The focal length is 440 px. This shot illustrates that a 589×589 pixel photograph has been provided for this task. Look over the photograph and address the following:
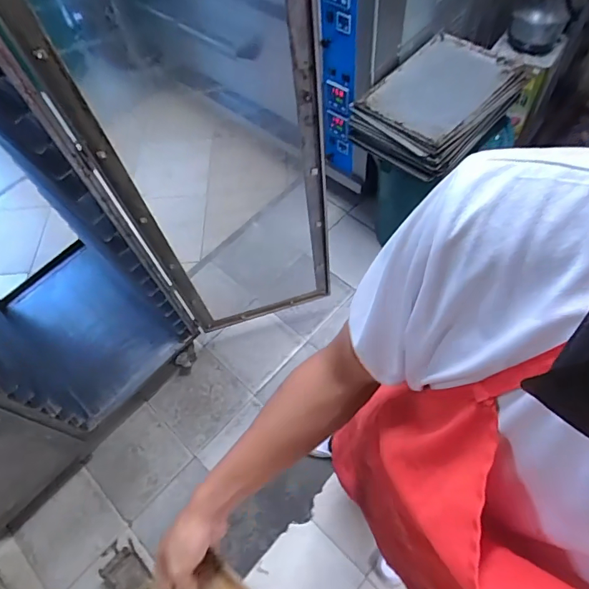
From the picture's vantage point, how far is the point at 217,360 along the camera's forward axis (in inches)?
66.56

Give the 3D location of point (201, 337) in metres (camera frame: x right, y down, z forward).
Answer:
(-0.364, 0.169, 1.714)

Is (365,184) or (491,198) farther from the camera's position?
(365,184)

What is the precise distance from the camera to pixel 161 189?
1054 mm

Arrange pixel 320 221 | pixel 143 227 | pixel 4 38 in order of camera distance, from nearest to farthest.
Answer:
pixel 4 38 → pixel 143 227 → pixel 320 221

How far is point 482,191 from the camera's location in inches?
9.54

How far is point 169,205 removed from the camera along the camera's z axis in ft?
3.62

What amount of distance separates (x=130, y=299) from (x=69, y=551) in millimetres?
843

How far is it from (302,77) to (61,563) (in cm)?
159.6

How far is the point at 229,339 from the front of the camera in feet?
5.63

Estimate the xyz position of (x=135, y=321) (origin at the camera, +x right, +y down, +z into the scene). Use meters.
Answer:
(-0.573, 0.098, 1.586)

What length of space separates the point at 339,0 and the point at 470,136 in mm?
533

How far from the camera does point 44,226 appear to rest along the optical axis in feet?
6.66

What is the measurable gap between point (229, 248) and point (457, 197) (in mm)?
1647

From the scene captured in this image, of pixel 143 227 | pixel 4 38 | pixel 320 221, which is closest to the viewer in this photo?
pixel 4 38

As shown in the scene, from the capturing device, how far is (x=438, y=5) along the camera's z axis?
138.2 centimetres

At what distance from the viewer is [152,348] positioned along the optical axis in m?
1.59

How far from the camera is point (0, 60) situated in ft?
2.34

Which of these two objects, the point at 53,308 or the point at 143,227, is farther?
the point at 53,308

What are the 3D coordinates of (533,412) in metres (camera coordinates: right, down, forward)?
(0.128, 0.063, 0.235)

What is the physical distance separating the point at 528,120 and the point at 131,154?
165.1 centimetres

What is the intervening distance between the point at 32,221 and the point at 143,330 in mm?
940

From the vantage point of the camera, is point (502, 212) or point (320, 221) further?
point (320, 221)
